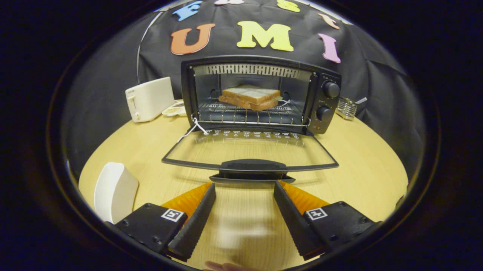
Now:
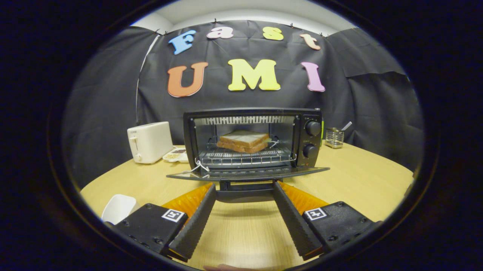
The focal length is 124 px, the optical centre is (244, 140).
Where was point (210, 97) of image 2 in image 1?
[216, 52]
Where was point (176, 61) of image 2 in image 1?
[180, 26]
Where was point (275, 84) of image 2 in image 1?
[288, 46]
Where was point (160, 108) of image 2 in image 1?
[163, 67]
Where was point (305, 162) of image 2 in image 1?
[316, 125]
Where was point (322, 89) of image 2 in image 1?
[338, 60]
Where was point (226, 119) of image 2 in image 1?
[232, 68]
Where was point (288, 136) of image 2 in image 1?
[301, 97]
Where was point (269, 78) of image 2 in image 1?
[282, 40]
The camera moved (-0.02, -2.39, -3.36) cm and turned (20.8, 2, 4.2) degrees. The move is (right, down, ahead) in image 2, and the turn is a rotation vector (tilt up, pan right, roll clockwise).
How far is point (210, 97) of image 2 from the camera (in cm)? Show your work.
In image 1: (216, 52)
Lens distortion: too large to triangulate
Estimated depth ~ 72.5 cm
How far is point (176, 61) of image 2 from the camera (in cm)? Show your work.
In image 1: (180, 26)
Lens distortion: too large to triangulate
Estimated depth ~ 64.8 cm
